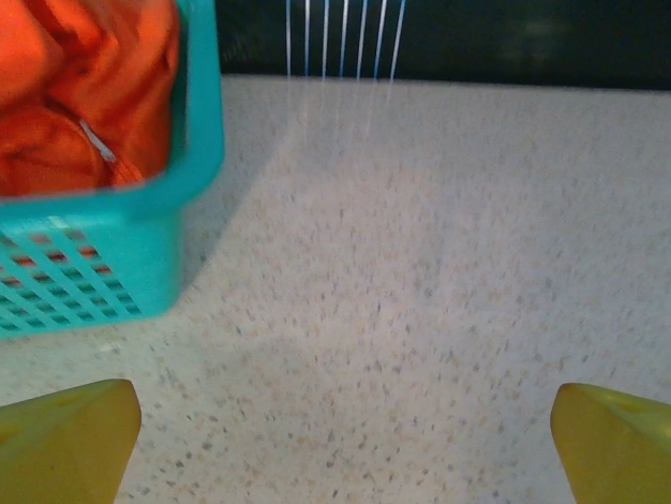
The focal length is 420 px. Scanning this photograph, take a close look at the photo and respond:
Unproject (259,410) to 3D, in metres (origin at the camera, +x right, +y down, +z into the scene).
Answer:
(-0.034, 0.072, 0.189)

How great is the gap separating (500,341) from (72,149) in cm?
28.6

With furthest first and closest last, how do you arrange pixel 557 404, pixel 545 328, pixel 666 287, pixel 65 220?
pixel 666 287 → pixel 545 328 → pixel 65 220 → pixel 557 404

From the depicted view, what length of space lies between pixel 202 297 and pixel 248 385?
2.34 inches

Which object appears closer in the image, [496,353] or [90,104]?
[496,353]

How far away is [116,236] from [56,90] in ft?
0.610

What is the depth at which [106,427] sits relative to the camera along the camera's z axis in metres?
0.083

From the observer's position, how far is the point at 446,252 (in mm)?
265

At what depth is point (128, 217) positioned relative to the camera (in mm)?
122

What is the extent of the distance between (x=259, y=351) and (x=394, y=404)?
0.233ft

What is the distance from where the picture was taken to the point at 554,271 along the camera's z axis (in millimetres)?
260

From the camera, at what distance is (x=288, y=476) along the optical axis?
17.1 cm

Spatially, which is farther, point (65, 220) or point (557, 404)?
point (65, 220)

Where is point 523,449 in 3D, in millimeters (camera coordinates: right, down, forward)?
(84, 88, 184)

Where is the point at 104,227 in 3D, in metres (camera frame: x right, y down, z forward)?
(-0.068, -0.007, 0.122)

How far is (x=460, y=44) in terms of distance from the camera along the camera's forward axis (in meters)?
0.427

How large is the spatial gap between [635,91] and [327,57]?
0.355 meters

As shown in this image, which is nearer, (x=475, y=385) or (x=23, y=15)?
(x=475, y=385)

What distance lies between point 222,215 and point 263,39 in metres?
0.229

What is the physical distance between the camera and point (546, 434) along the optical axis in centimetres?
19.0

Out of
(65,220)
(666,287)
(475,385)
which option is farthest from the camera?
(666,287)

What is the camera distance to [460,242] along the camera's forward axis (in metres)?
0.272

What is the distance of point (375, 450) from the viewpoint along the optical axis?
18.0cm
